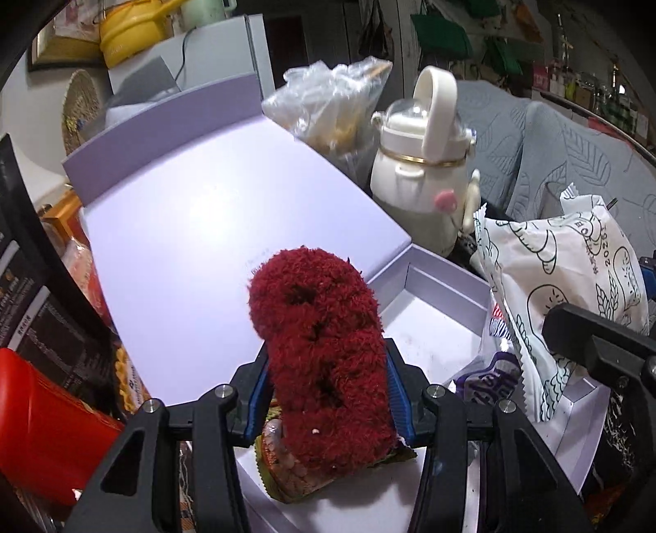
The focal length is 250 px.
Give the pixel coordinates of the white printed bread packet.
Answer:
(547,273)

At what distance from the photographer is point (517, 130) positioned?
39.9 centimetres

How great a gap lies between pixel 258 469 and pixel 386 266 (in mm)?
165

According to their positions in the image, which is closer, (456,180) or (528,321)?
(528,321)

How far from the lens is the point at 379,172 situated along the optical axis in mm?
207

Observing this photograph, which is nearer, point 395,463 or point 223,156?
point 395,463

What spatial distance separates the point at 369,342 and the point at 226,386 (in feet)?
0.188

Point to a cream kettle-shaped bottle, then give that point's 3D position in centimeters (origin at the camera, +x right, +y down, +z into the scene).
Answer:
(426, 185), at (8.0, -7.4, 18.2)

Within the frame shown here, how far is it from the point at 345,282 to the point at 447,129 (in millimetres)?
141

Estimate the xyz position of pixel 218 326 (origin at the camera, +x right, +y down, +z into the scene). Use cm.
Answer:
(-6.6, 3.0, 14.2)

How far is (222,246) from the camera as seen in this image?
0.536ft

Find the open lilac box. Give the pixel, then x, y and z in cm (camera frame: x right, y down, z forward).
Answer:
(444, 289), at (10.0, 1.0, 19.7)

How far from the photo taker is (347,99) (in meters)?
0.224

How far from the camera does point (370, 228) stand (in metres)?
0.196

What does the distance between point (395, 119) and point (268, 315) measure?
0.180 meters

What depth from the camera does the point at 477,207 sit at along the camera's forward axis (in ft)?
0.624

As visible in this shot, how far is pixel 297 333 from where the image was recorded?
93mm

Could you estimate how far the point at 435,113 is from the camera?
13.8 centimetres

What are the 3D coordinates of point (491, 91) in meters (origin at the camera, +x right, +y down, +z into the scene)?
(0.462, -0.521, 0.443)

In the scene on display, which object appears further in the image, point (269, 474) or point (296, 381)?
point (269, 474)

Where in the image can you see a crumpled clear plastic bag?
[331, 94]
